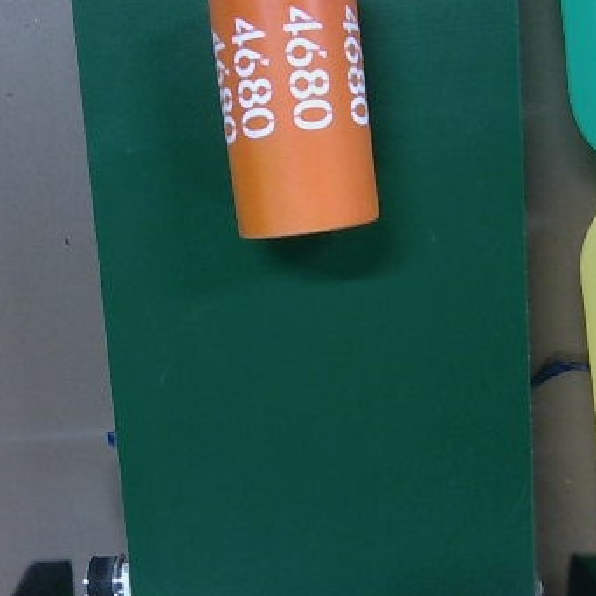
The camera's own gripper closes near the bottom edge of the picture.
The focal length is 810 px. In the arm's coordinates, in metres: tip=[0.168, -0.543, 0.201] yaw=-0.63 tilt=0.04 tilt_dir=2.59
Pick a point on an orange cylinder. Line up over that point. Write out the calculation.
Orange cylinder: at (291, 74)
Spot straight below the gripper: (308, 413)
Offset right in the picture ≈ -0.004 m
Offset up in the picture ≈ 0.112 m
Picture right, in the arm's axes = (cos(yaw), sin(yaw)) = (cos(-0.63), sin(-0.63)) = (0.808, -0.589)
Picture up, in the arm's axes = (-sin(yaw), cos(yaw)) = (0.589, 0.808)
Move = offset right * picture right + offset up * picture up = -0.004 * (0.808, -0.589) + 0.112 * (0.589, 0.808) = (0.063, 0.093) m
Target = tip + move = (0.168, -0.543) + (0.063, 0.093) = (0.231, -0.450) m
Length of the move = sqrt(0.063^2 + 0.093^2) = 0.112 m
Lined up before moving (within 0.02 m)? 0.112 >= 0.02, so no
